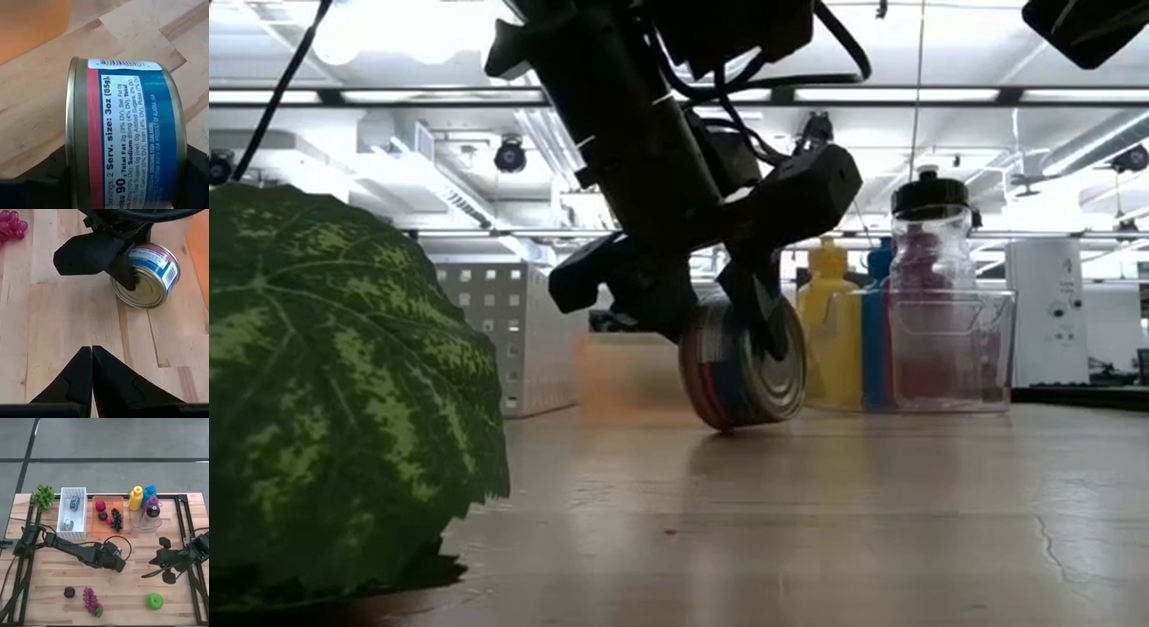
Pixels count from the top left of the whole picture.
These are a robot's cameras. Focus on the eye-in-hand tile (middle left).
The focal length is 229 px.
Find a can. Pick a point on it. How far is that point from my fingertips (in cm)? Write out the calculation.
Where the fingertips would meet: at (95, 359), depth ≈ 10.9 cm
Can: at (149, 266), depth ≈ 27.0 cm
Forward = object depth − fingertip depth = 27.0 − 10.9 = 16.1 cm
Right of the fingertips ≈ 8.0 cm
Down from the fingertips ≈ -8.3 cm
Distance = √(forward² + right² + down²) = √(16.1² + 8.0² + (-8.3)²) = 19.8 cm
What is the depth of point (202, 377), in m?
0.299
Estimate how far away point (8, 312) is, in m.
0.344
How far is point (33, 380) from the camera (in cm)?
30.1
